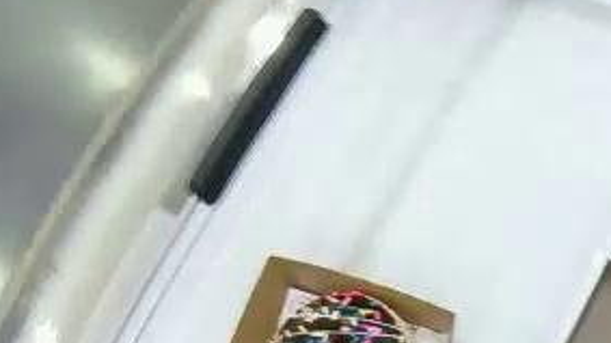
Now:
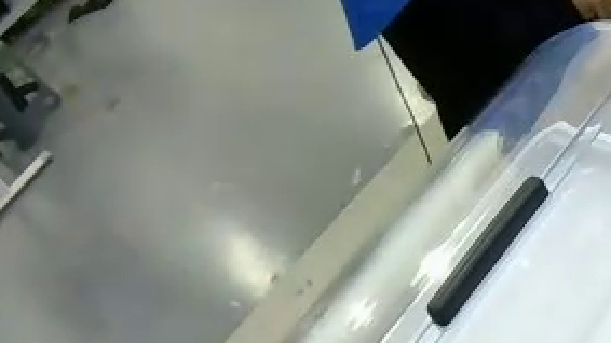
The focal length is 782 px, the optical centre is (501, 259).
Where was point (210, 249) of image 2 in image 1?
[65, 65]
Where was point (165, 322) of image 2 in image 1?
[18, 151]
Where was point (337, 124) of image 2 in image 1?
out of view
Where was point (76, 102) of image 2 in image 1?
out of view
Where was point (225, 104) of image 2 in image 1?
out of view
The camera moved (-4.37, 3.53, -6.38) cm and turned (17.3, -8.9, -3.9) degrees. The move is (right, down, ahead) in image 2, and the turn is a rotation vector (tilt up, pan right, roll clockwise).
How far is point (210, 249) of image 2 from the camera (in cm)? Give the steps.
In image 1: (65, 65)
Lens distortion: too large to triangulate
Estimated depth: about 217.1 cm
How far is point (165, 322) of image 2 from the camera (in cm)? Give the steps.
In image 1: (18, 151)
Lens distortion: too large to triangulate
Estimated depth: about 204.4 cm
